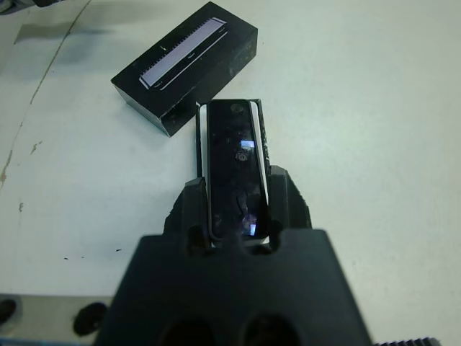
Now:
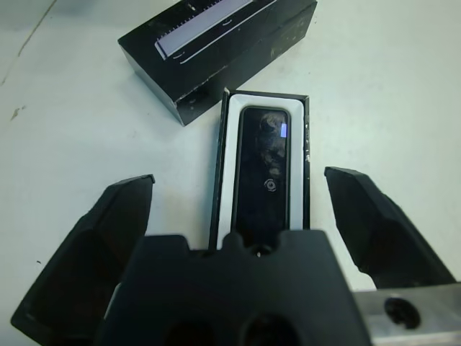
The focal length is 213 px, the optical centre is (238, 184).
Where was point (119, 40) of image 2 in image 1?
[111, 80]
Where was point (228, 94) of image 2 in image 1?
[199, 106]
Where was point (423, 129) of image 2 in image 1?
[360, 109]
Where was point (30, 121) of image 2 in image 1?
[48, 152]
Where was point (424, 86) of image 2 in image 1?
[357, 76]
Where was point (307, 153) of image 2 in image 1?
[265, 141]
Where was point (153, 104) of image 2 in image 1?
[144, 124]
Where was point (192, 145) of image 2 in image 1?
[178, 151]
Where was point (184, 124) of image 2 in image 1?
[170, 135]
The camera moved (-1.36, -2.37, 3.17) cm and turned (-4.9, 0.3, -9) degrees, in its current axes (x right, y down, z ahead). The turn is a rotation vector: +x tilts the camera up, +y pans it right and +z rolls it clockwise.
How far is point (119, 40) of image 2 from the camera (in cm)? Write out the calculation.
Match in image 1: (111, 80)
Lens distortion: small
With the camera's turn undone = (111, 80) rotated by (4.9, -0.3, 9) degrees = (123, 36)
Parallax in x = 123 - 119 = 4 px, too small to triangulate
Depth by eye ≈ 12.1 cm
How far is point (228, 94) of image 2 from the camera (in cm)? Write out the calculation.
Match in image 1: (199, 106)
Lens distortion: small
With the camera's turn undone = (199, 106) rotated by (4.9, -0.3, 9) degrees = (211, 79)
Parallax in x = 211 - 228 = -17 px
Pixels from centre = 211 - 238 = -27 px
Depth = (focal length · move right - pixels from centre · move ahead) / parallax = (213 · (-1.36) - (-27) · 3.17) / (-17) = (-289.68 - (-85.59)) / (-17) = -204.09 / (-17) = 12.0 cm
